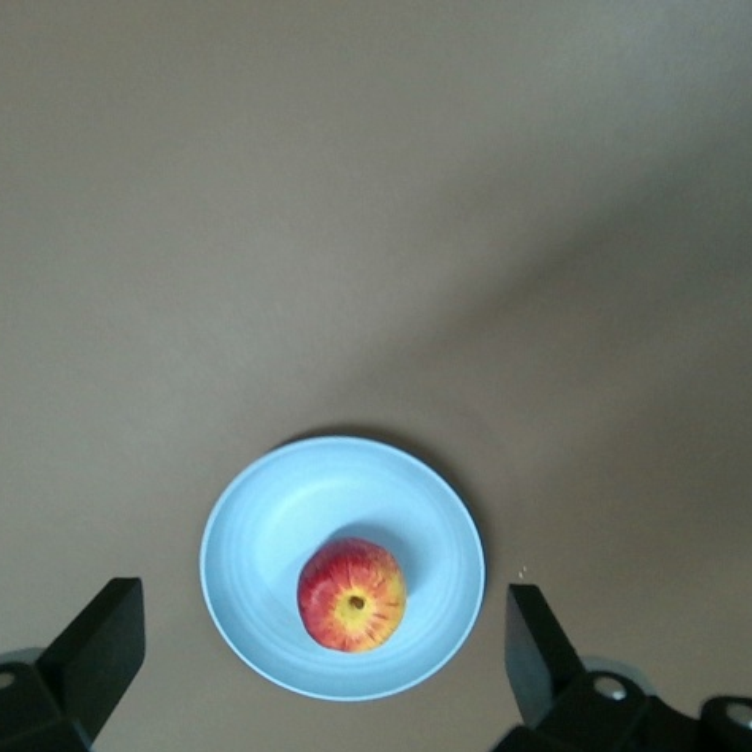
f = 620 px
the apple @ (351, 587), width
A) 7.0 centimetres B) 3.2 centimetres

A)

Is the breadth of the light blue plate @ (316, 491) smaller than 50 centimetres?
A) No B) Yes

B)

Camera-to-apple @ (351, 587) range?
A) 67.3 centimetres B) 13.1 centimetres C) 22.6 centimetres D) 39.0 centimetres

D)

